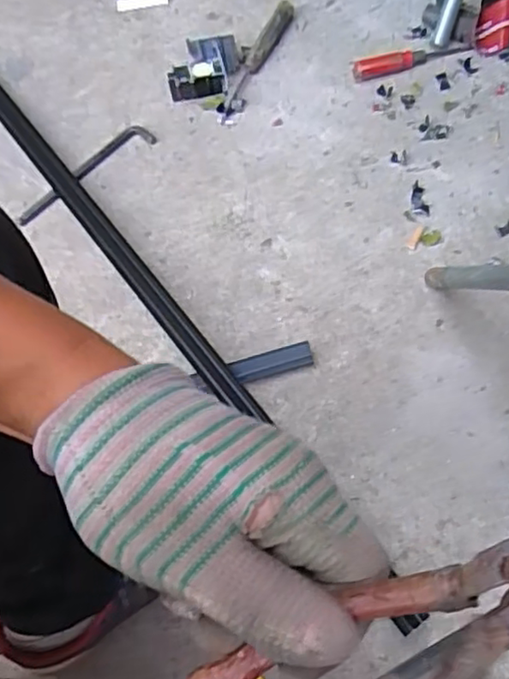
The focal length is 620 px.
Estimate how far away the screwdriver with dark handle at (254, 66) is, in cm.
91.7
